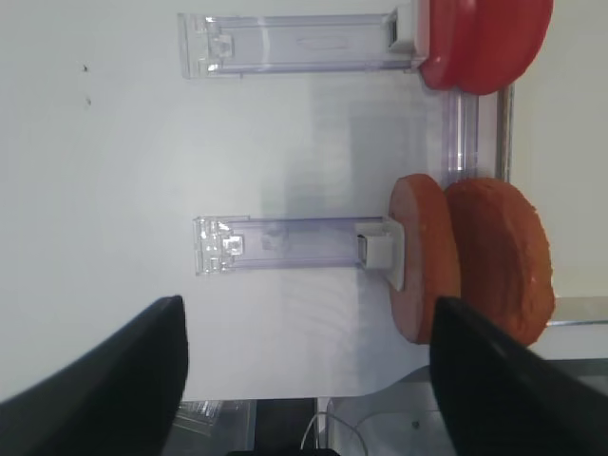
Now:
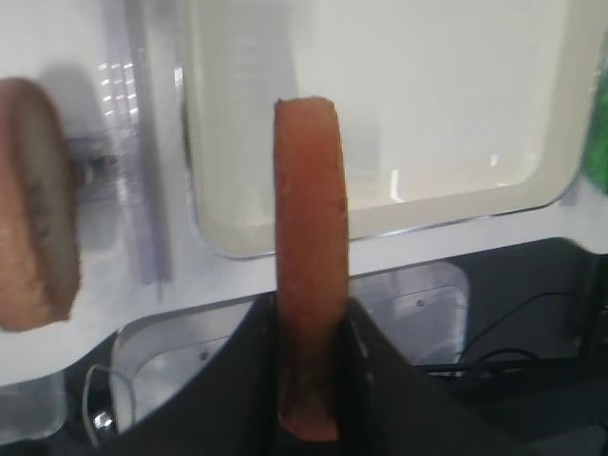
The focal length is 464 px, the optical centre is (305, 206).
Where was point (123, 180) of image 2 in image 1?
hidden
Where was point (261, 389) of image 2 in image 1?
on the gripper
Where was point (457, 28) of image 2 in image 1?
out of view
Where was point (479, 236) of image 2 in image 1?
out of view
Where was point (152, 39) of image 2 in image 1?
[481, 149]
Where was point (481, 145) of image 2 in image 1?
out of view
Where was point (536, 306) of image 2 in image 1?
out of view
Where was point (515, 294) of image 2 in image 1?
out of view
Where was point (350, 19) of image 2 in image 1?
out of view
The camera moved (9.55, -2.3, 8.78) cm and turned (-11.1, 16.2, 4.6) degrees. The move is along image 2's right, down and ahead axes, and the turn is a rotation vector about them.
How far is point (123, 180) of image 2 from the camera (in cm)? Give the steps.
Match in image 1: hidden, so can't triangulate
Estimated depth ≈ 24.1 cm
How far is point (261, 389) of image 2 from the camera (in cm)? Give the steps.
Match in image 1: it moves with the camera, so can't triangulate
Estimated depth ≈ 8.1 cm
